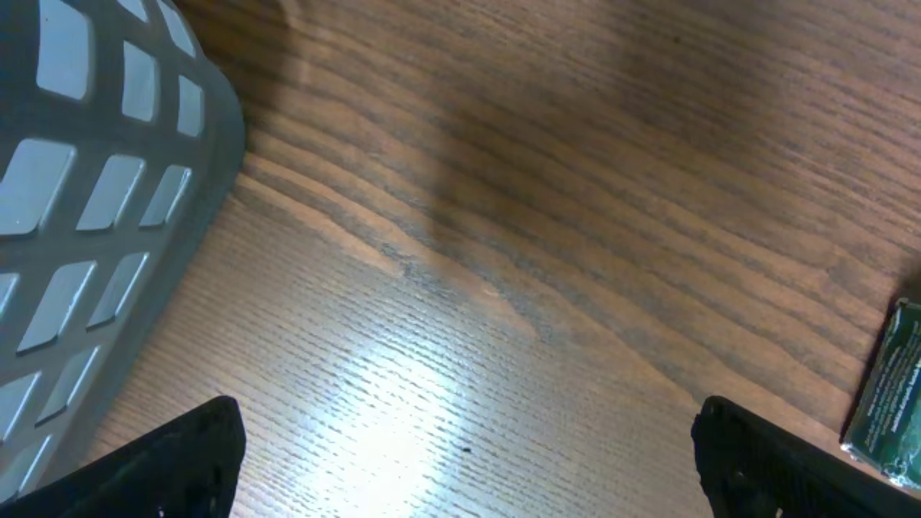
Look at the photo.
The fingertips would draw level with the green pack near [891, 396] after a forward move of 0.062 m.
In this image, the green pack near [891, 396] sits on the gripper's right.
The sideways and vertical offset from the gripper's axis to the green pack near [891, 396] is 0.159 m right and 0.049 m down.
